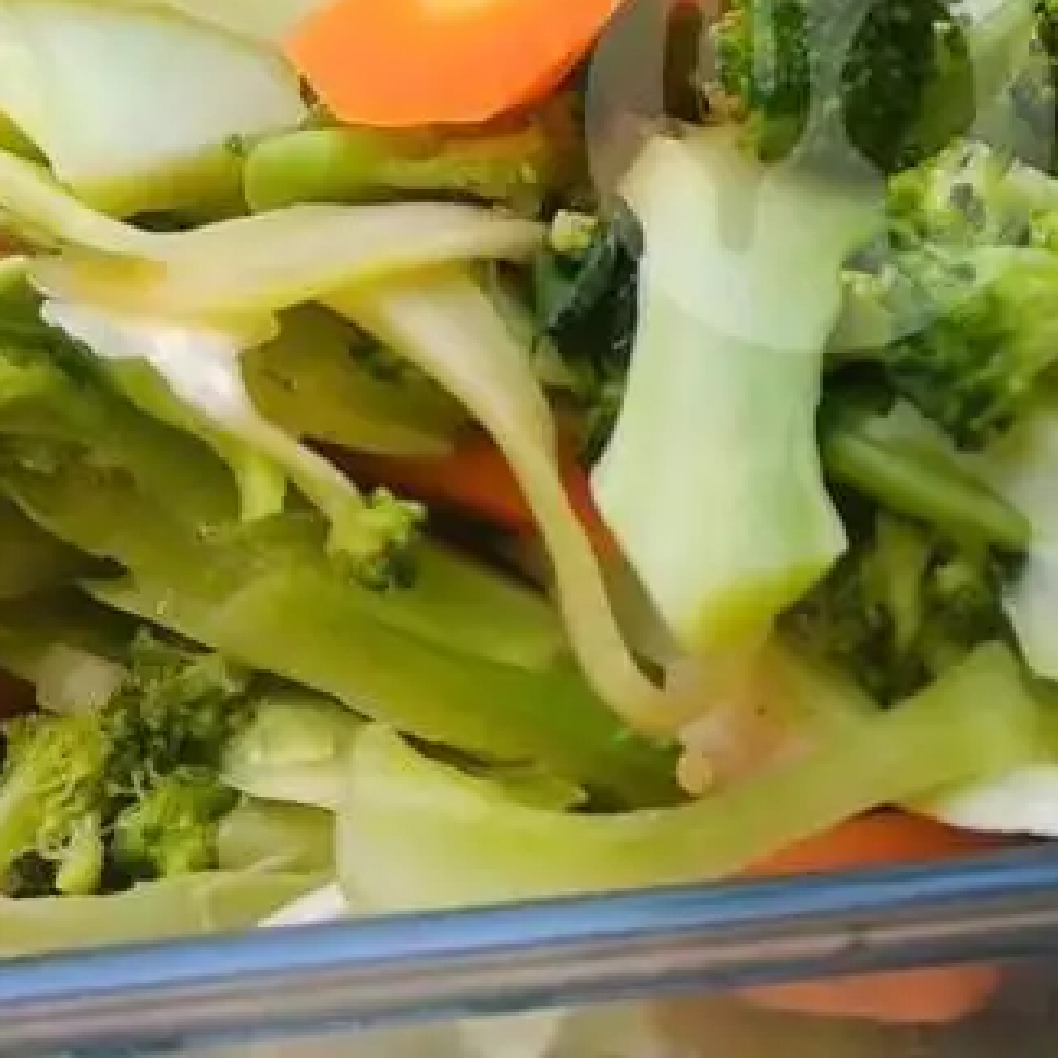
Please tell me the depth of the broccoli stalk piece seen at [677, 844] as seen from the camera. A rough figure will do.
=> 35 cm
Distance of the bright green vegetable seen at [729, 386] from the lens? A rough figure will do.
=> 36 cm
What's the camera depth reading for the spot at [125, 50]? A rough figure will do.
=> 39 cm
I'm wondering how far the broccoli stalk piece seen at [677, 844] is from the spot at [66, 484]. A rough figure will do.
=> 8 cm
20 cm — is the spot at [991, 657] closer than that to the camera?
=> No
